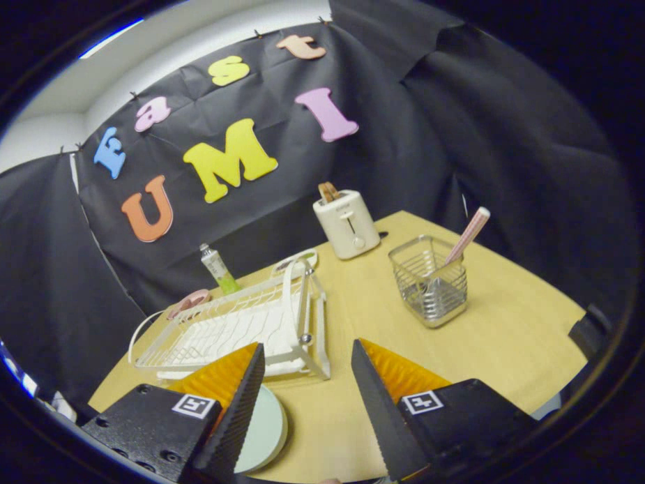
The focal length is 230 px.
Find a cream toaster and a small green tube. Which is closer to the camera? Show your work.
Cream toaster: at (346, 223), depth: about 53.0 cm
Small green tube: at (217, 268), depth: about 68.2 cm
Depths: 53.0 < 68.2
Closer to the camera: cream toaster
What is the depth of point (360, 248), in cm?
55.0
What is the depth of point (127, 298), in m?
0.884
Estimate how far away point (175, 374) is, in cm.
29.4
